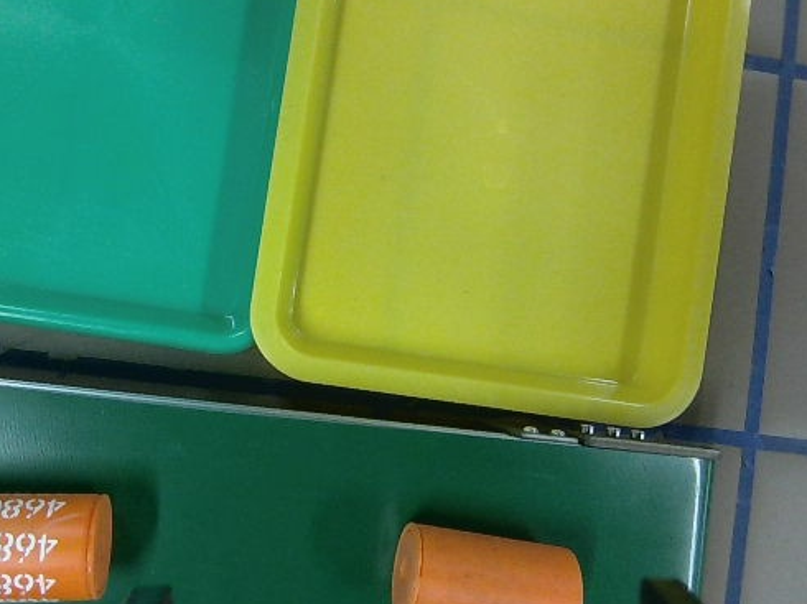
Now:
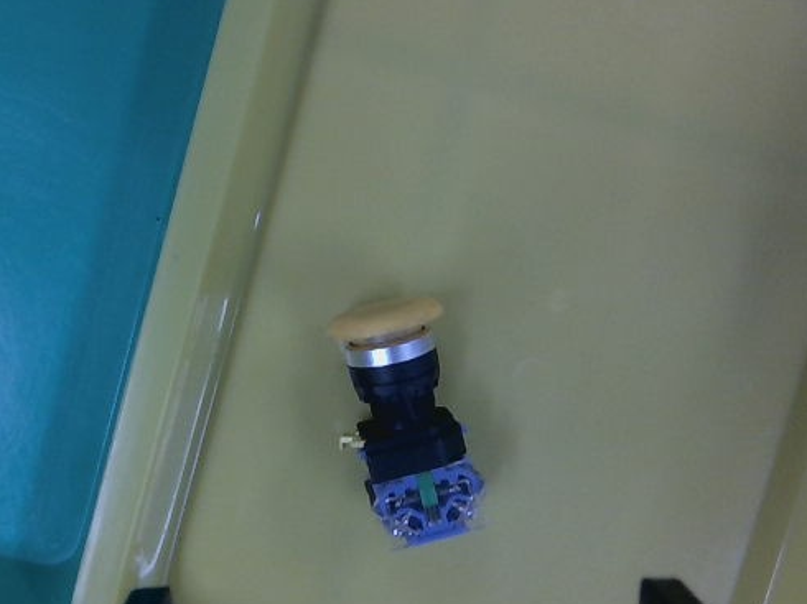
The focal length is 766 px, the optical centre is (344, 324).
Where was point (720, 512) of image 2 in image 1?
[612, 243]
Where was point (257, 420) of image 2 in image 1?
[336, 214]
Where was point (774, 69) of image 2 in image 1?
out of view
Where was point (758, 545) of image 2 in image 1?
[637, 260]
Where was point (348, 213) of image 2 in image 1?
[374, 87]
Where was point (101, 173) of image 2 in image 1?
[230, 77]
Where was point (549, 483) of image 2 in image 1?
[510, 235]
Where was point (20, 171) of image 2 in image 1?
[183, 81]
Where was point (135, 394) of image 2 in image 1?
[275, 187]
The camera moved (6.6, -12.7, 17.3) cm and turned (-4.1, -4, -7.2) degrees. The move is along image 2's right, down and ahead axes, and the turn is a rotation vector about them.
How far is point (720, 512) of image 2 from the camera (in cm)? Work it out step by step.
In image 1: (612, 243)
Lens distortion: small
With the camera's turn undone = (612, 243) rotated by (4.1, 4, 7.2) degrees = (688, 223)
Disparity in y = 223 − 512 = -289 px
Pixels from centre = 223 − 324 = -101 px
Depth = (focal length × move down − pixels from centre × move ahead) ÷ disparity = (766 × (-12.7) − (-101) × 17.3) ÷ (-289) = (-9728.2 − (-1747.3)) ÷ (-289) = -7980.9 ÷ (-289) = 27.6 cm
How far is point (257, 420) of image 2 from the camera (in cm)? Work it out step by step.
In image 1: (336, 214)
Lens distortion: small
With the camera's turn undone = (336, 214) rotated by (4.1, 4, 7.2) degrees = (407, 160)
Disparity in y = 160 − 420 = -260 px
Pixels from centre = 160 − 324 = -164 px
Depth = (focal length × move down − pixels from centre × move ahead) ÷ disparity = (766 × (-12.7) − (-164) × 17.3) ÷ (-260) = (-9728.2 − (-2837.2)) ÷ (-260) = -6891 ÷ (-260) = 26.5 cm
